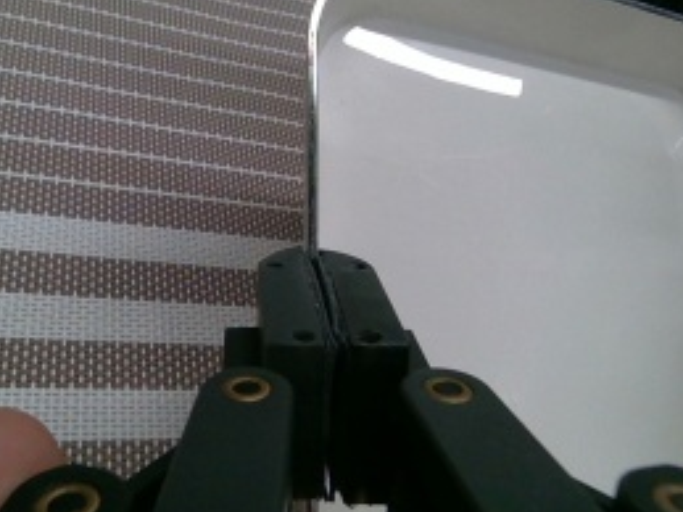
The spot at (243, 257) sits 155 mm from the camera.
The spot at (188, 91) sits 183 mm from the camera.
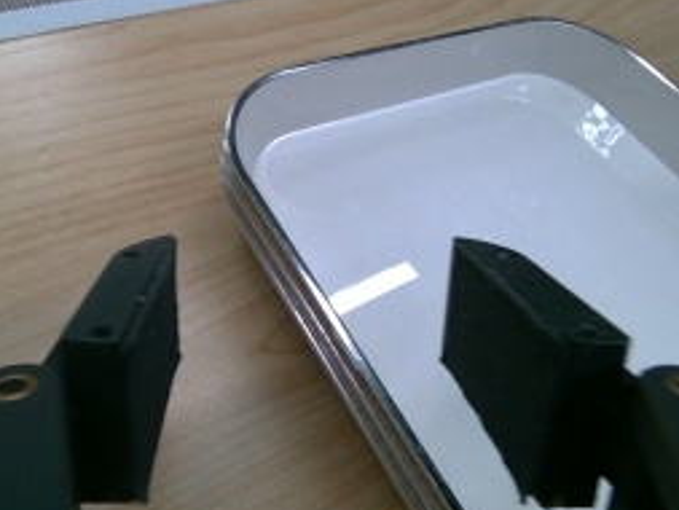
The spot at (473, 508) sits 133 mm from the camera.
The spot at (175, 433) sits 123 mm from the camera.
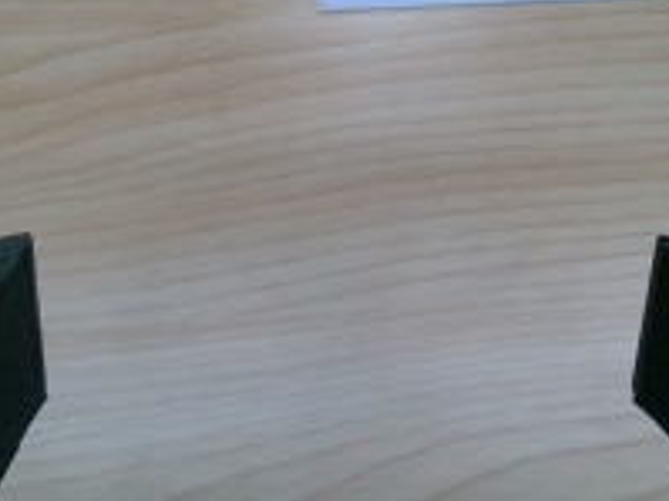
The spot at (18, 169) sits 166 mm from the camera.
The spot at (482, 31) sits 194 mm from the camera.
